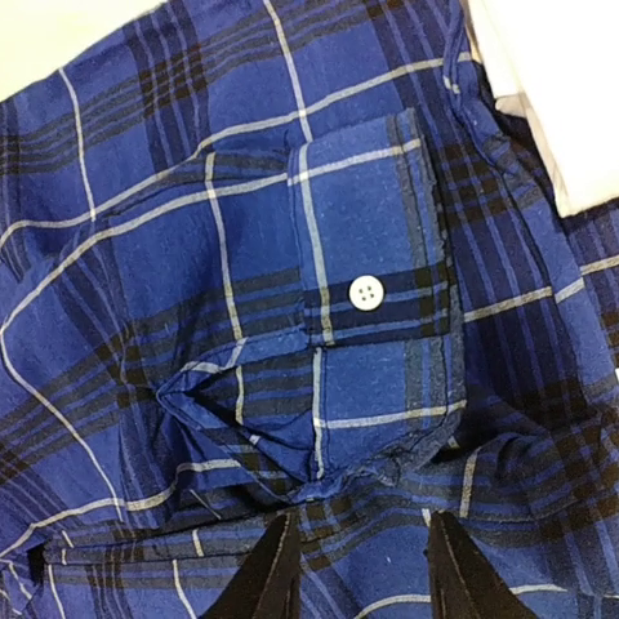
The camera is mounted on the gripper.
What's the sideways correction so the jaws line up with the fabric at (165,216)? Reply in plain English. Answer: It comes to 7 centimetres to the left.
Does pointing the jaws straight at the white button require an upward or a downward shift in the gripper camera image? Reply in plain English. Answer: The gripper should go up.
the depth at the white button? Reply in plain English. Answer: Close to 16 centimetres.
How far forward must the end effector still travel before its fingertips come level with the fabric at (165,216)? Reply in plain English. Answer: Roughly 9 centimetres.
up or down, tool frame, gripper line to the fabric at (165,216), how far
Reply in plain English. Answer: Target offset 5 centimetres up.
